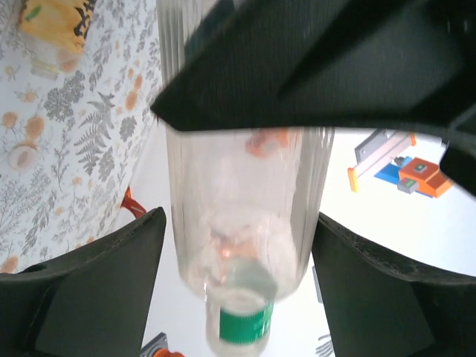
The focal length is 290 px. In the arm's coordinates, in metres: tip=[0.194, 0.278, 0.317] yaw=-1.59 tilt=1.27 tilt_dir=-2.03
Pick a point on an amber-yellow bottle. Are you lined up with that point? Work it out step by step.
Amber-yellow bottle: at (55, 30)
Going straight down, the gripper lands: left of the image
Error right in the image: about 0.138 m
Error up in the image: about -0.103 m
Image right, in the arm's axes = (cos(yaw), sin(yaw)) = (cos(-1.59), sin(-1.59)) = (-0.019, -1.000)
Image up, in the arm's axes = (-sin(yaw), cos(yaw)) = (1.000, -0.019)
Move = error right * image right + error up * image up = 0.138 * (-0.019, -1.000) + (-0.103) * (1.000, -0.019) = (-0.106, -0.136) m
Goal = tip + move = (0.194, 0.278) + (-0.106, -0.136) = (0.088, 0.142) m
Length of the move = sqrt((-0.106)^2 + (-0.136)^2) = 0.172 m
Lined up (within 0.02 m)? 0.172 >= 0.02, so no
